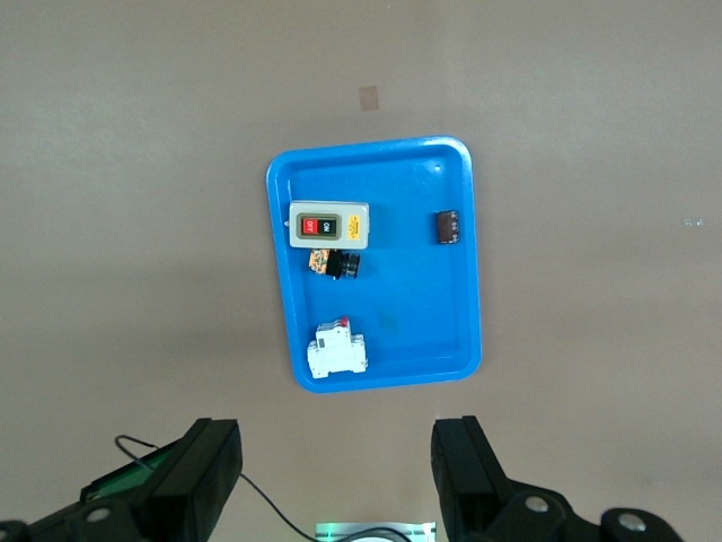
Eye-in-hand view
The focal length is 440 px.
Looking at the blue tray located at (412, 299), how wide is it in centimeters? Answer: 25.8
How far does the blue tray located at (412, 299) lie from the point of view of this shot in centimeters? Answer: 61.7
